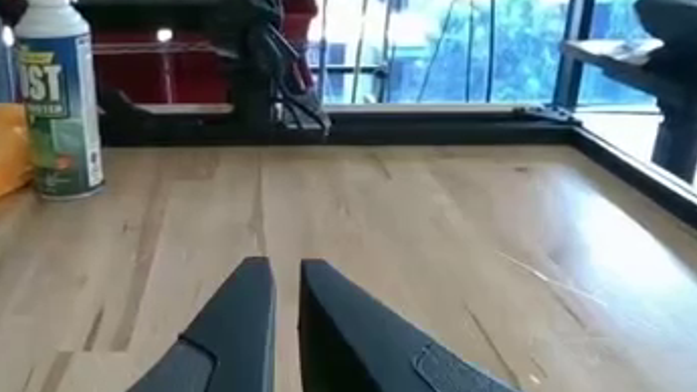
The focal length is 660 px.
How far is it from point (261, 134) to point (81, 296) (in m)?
0.360

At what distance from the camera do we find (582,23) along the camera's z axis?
373.3 centimetres

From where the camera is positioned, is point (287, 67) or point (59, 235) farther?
point (287, 67)

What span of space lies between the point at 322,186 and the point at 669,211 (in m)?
0.308

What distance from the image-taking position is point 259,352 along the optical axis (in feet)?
0.235

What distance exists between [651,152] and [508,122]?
67.6 centimetres

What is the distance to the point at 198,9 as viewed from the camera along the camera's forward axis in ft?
3.348

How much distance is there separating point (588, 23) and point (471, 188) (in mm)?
3444

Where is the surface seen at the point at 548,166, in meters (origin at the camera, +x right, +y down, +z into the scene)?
(0.204, -0.031, 0.725)

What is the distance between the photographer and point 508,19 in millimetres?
3598

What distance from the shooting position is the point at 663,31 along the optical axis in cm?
140.9

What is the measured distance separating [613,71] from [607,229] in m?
0.985

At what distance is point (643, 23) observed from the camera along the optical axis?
150.8cm

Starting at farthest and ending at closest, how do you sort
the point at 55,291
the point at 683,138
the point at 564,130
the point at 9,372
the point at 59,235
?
the point at 683,138
the point at 564,130
the point at 59,235
the point at 55,291
the point at 9,372

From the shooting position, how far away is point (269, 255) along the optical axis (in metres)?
0.500

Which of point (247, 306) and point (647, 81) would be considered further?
point (647, 81)

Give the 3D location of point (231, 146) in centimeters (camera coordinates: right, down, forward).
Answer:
(-13.6, -5.7, 73.7)

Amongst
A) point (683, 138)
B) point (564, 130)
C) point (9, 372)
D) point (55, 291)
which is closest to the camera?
point (9, 372)

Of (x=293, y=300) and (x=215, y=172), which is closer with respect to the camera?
(x=293, y=300)

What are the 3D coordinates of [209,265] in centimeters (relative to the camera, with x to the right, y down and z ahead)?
(-10.4, 5.2, 47.7)

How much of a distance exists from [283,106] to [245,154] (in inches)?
3.40

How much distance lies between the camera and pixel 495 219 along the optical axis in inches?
23.19

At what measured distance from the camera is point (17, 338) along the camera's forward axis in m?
0.376
